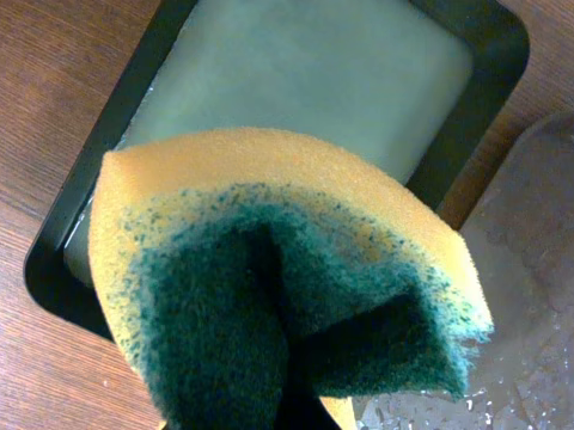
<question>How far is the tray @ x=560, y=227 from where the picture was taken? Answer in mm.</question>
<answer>300 millimeters, roughly.</answer>
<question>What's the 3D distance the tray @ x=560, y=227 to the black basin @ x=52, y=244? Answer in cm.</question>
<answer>I'd say 34.8 centimeters.</answer>
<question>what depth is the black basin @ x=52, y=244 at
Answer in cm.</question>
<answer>21.7 centimeters or so.</answer>
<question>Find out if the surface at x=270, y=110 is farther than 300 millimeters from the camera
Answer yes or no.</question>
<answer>no</answer>
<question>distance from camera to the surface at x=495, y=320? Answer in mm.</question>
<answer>Around 303 millimeters.</answer>
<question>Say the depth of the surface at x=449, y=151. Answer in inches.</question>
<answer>9.9 inches.</answer>
